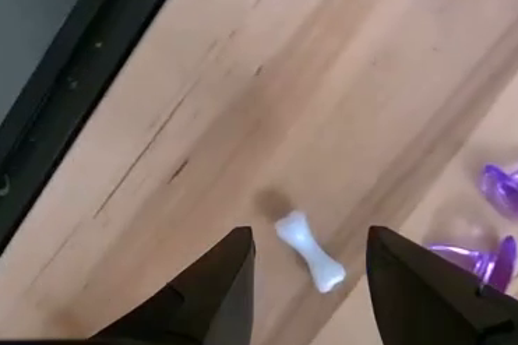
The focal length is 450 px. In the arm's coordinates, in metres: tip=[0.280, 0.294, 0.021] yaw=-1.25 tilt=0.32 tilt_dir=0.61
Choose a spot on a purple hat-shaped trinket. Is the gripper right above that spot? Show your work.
Purple hat-shaped trinket: at (511, 189)
Where the gripper would land: (317, 225)
Error right in the image ≈ 0.055 m
Error up in the image ≈ 0.011 m
Image right, in the arm's axes = (cos(yaw), sin(yaw)) = (cos(-1.25), sin(-1.25)) = (0.315, -0.949)
Image up, in the arm's axes = (-sin(yaw), cos(yaw)) = (0.949, 0.315)
Move = error right · image right + error up · image up = 0.055 · (0.315, -0.949) + 0.011 · (0.949, 0.315) = (0.028, -0.049) m
Target = tip + move = (0.280, 0.294) + (0.028, -0.049) = (0.308, 0.245) m
Length of the move = √(0.028² + (-0.049)²) = 0.056 m
Lined up (within 0.02 m)? 0.056 ≥ 0.02, so no
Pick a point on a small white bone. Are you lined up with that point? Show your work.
Small white bone: at (295, 232)
Where the gripper would land: (317, 225)
Error right in the image ≈ -0.007 m
Error up in the image ≈ -0.002 m
Image right, in the arm's axes = (cos(yaw), sin(yaw)) = (cos(-1.25), sin(-1.25)) = (0.315, -0.949)
Image up, in the arm's axes = (-sin(yaw), cos(yaw)) = (0.949, 0.315)
Move = error right · image right + error up · image up = -0.007 · (0.315, -0.949) + (-0.002) · (0.949, 0.315) = (-0.004, 0.006) m
Target = tip + move = (0.280, 0.294) + (-0.004, 0.006) = (0.276, 0.300) m
Length of the move = √((-0.004)² + 0.006²) = 0.007 m
Lined up (within 0.02 m)? 0.007 < 0.02, so yes
